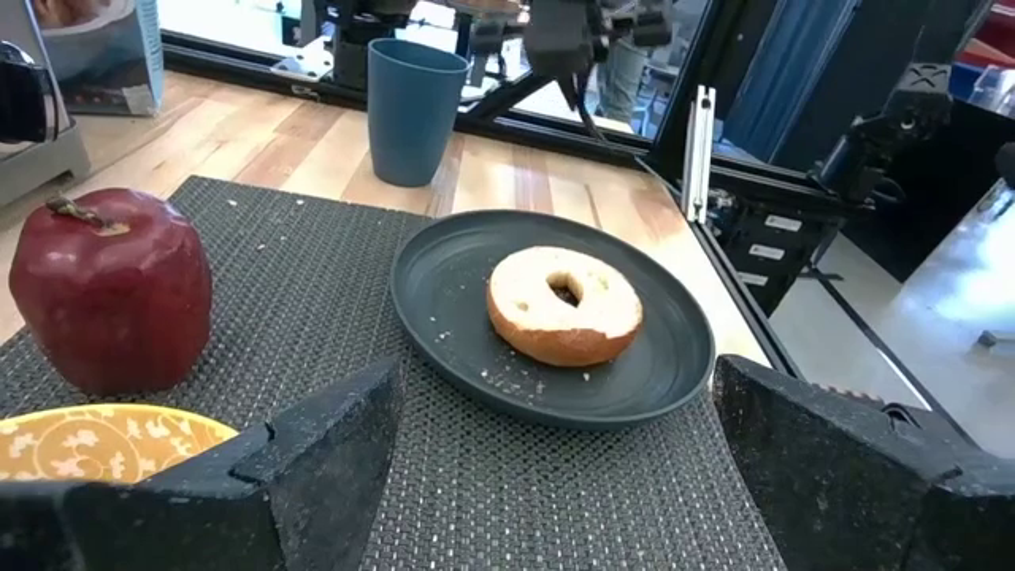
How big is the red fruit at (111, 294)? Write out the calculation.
Actual span ~ 8.1 cm
Edges: (102, 191), (120, 392)
Apparent span = sqrt((120 - 102)**2 + (392 - 191)**2) = 202 px
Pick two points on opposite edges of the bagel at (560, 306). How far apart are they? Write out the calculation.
Actual span ~ 8.9 cm
Edges: (494, 273), (630, 341)
Apparent span = sqrt((630 - 494)**2 + (341 - 273)**2) = 152 px
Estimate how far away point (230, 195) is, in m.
0.366
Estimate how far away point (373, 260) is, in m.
0.343
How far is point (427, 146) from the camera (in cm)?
41.9
